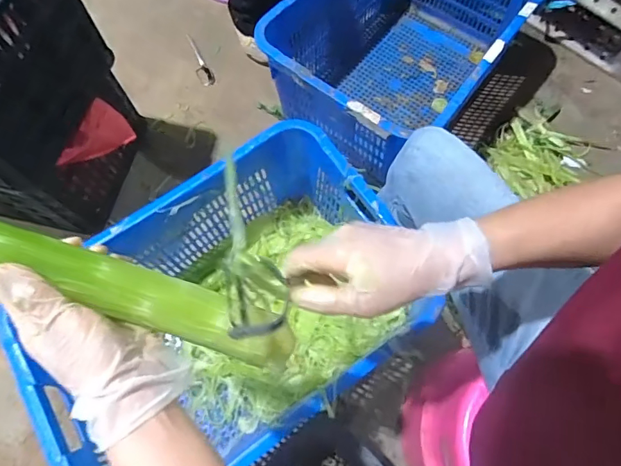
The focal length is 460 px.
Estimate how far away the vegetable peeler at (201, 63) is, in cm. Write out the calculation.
Opposite edges: (187, 37), (215, 83)
True size ≈ 14.6 cm
Size in pixels = √((215 - 187)² + (83 - 37)²) = 54 px
Depth = focal length × true size / size in pixels = 460 × 14.6 / 54 = 124.4 cm
